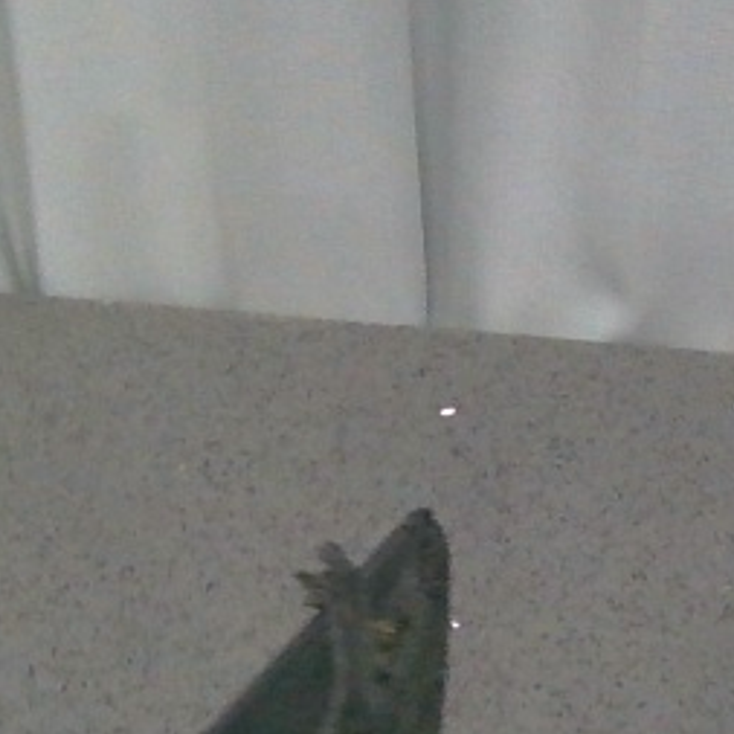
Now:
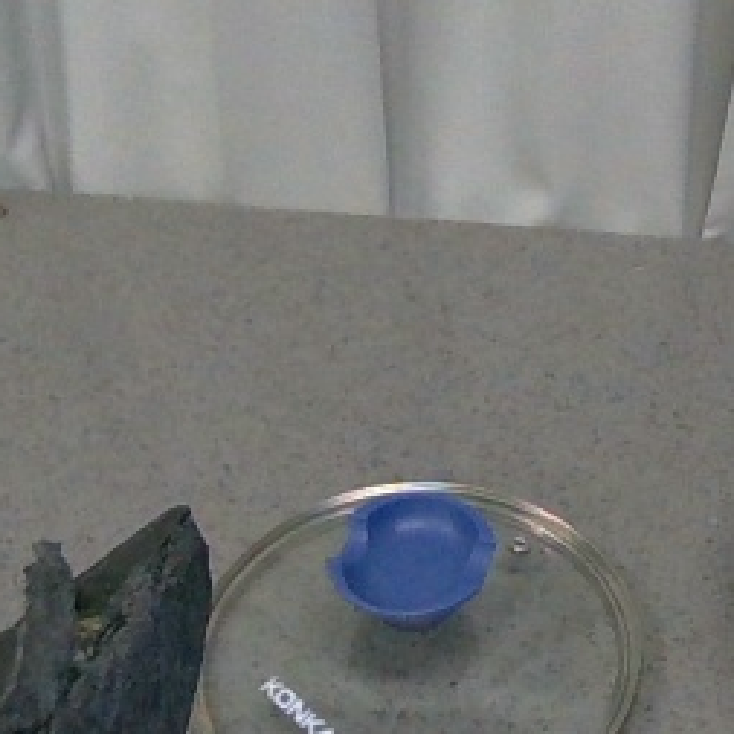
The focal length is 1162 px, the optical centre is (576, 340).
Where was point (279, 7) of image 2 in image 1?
[290, 79]
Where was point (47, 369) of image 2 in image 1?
out of view
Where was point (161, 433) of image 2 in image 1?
[129, 674]
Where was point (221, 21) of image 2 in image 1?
[217, 96]
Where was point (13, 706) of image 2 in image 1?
on the gripper
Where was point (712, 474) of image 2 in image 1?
out of view
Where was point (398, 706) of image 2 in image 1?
out of view
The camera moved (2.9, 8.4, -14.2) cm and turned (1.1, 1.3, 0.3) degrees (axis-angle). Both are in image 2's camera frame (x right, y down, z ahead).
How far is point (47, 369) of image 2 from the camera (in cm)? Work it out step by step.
Match in image 1: out of view, so can't triangulate
Depth by eye ≈ 58.6 cm
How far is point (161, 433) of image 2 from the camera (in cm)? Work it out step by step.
Match in image 1: (129, 674)
Lens distortion: small
With the camera's turn undone = (129, 674) rotated by (-1.1, -1.3, -0.3) degrees = (98, 704)
Disparity in y = 704 - 433 = 271 px
Pixels from centre = 704 - 340 = 364 px
Depth = (focal length * move down - pixels from centre * move ahead) / disparity = (1162 * 8.4 - 364 * (-14.2)) / 271 = (9760.8 - (-5168.8)) / 271 = 14929.6 / 271 = 55.1 cm
